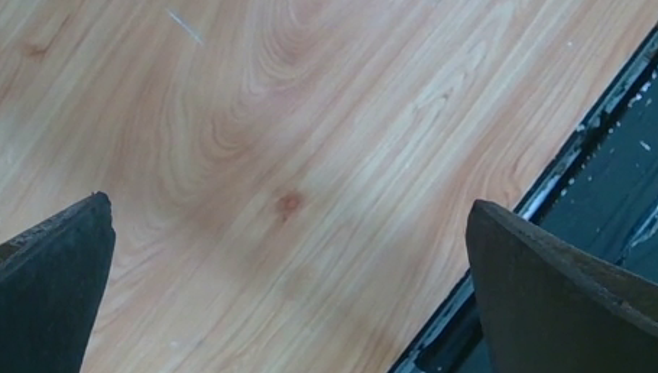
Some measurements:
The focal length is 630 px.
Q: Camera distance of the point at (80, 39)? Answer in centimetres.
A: ~26.9 cm
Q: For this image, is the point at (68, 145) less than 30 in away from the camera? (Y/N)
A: Y
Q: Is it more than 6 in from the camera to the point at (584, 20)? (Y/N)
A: Y
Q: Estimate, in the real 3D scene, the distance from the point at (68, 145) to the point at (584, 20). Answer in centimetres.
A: ~28.0 cm
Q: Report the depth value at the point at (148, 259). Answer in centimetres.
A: ~31.2 cm
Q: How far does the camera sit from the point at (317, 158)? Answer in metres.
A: ~0.323 m
